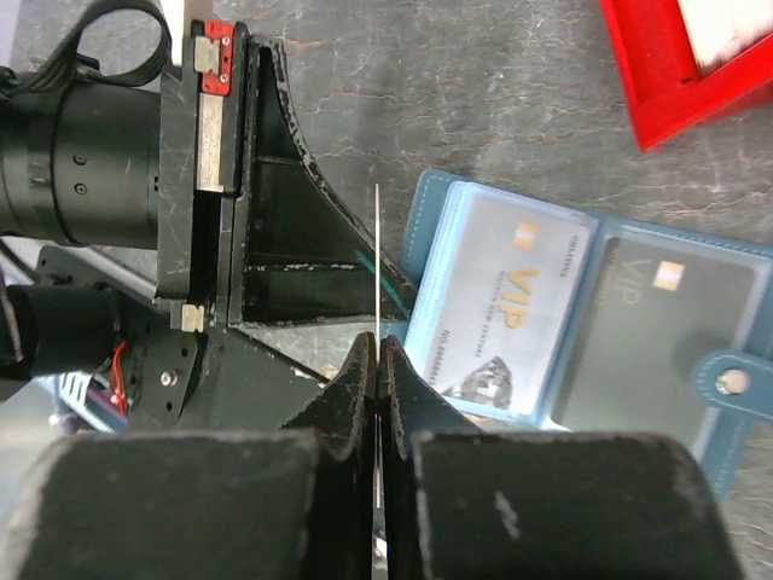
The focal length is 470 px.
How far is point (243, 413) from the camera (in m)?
0.300
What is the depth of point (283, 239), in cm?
18.0
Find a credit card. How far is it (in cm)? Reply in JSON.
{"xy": [516, 262], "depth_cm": 20.6}
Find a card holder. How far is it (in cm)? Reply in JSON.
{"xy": [683, 299], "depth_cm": 19.6}
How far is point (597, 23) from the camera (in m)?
0.212
